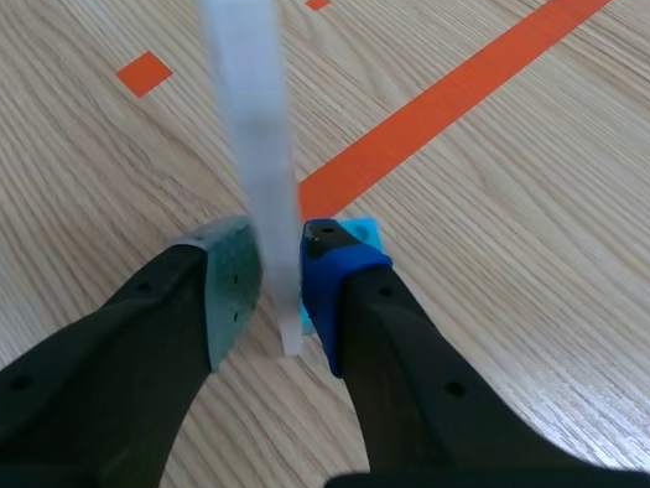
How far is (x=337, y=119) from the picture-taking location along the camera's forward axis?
0.204 meters

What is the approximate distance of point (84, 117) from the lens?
0.208 metres

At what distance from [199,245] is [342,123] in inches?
4.80

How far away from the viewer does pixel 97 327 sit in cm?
7.2

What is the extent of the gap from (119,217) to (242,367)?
3.04 inches

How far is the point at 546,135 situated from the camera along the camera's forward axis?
0.199 meters

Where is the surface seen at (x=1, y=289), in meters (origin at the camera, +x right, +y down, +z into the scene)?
(-0.119, 0.017, 0.177)

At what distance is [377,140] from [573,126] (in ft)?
0.274

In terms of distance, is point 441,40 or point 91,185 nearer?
point 91,185

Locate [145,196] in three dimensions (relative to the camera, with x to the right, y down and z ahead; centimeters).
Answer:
(-7.1, -1.9, 19.1)

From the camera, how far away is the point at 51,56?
222 mm

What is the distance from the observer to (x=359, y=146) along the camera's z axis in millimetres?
199

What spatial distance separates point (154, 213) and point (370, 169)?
87 mm

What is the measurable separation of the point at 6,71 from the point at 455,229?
21.4cm

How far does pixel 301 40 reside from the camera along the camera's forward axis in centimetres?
22.3

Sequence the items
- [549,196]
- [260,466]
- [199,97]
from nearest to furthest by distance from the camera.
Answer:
[260,466] < [549,196] < [199,97]

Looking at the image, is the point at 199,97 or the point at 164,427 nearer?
the point at 164,427

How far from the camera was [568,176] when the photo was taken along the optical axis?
0.191 m

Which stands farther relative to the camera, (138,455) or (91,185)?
(91,185)

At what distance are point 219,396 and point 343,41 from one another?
0.163m

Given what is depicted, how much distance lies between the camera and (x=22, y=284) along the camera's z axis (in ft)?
0.583

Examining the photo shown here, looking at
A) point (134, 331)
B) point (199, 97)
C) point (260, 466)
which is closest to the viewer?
point (134, 331)

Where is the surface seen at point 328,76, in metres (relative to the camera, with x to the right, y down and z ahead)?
(0.002, -0.075, 0.214)
